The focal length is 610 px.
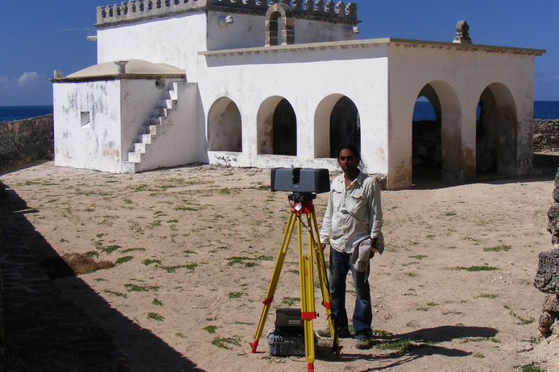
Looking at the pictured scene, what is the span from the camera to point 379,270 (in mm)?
8157

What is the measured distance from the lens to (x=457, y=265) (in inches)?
327

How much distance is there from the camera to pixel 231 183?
16.0m

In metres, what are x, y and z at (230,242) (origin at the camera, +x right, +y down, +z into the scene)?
(-0.77, 0.90, 9.68)

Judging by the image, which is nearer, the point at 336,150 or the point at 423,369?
the point at 423,369

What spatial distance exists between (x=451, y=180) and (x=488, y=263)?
8840 millimetres

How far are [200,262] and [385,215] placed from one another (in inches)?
188

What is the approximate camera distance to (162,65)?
20487 millimetres

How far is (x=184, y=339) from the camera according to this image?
5.75m

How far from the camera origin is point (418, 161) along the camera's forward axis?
21267 mm

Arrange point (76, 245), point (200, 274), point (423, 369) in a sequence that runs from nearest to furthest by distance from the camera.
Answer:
point (423, 369)
point (200, 274)
point (76, 245)

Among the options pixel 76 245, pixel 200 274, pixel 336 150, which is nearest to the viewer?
pixel 200 274

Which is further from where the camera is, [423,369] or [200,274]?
[200,274]

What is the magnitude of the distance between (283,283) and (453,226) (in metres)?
4.57

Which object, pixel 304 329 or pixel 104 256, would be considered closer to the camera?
pixel 304 329

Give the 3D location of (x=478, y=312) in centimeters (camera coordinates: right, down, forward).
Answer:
(207, 131, 637)

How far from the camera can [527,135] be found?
1825 cm

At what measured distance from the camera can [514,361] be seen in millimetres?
5011

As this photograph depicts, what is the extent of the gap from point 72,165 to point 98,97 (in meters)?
2.89

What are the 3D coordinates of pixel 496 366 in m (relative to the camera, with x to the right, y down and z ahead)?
(1.74, 1.45, 4.94)

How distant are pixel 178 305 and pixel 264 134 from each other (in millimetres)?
12055

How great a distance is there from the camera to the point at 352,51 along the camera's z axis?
50.9ft

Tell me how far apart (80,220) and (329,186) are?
7470 mm
